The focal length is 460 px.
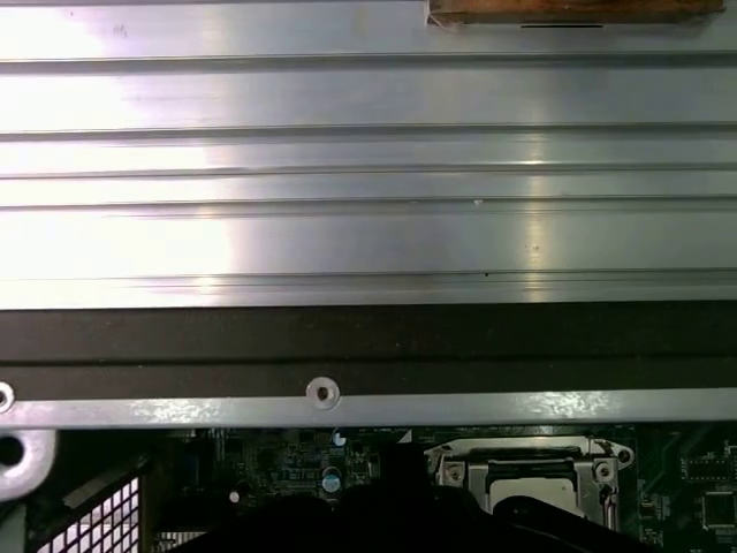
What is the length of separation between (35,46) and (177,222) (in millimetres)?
129

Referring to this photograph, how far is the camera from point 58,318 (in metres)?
0.07

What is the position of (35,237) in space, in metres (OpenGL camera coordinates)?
(-0.182, 0.024, -0.247)

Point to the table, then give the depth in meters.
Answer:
(347, 173), 0.248 meters

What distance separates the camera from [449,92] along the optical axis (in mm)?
250

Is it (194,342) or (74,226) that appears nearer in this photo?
(194,342)

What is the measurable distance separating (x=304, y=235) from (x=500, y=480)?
155 millimetres

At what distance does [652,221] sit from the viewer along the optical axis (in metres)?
0.25

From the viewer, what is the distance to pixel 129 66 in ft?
0.82

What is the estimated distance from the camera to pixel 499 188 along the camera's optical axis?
0.25 m

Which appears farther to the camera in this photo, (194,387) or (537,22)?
(537,22)

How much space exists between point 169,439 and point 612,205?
0.835 feet

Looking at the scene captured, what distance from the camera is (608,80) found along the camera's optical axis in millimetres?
251

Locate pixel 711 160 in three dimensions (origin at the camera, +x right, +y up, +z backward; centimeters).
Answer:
(19.1, 6.8, -25.0)

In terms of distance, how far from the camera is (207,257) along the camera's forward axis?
0.807 feet

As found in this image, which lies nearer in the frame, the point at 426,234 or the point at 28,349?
the point at 28,349

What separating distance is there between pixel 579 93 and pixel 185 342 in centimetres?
25.8

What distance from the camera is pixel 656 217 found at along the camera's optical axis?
0.814 ft
